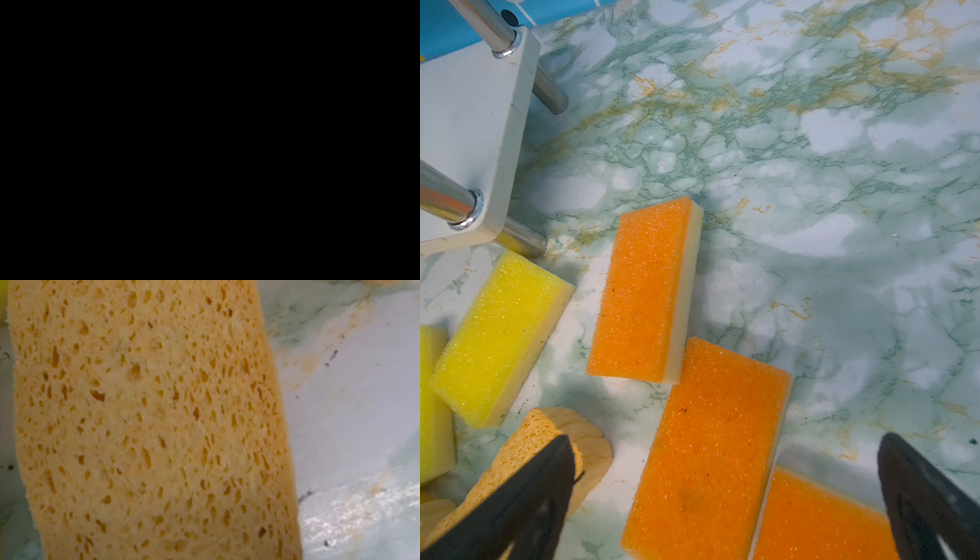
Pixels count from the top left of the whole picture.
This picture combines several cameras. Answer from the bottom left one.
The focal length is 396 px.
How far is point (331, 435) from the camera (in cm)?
13.2
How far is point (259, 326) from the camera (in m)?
0.10
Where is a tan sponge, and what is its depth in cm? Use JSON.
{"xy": [151, 432], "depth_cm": 10.3}
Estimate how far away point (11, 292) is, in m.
0.10
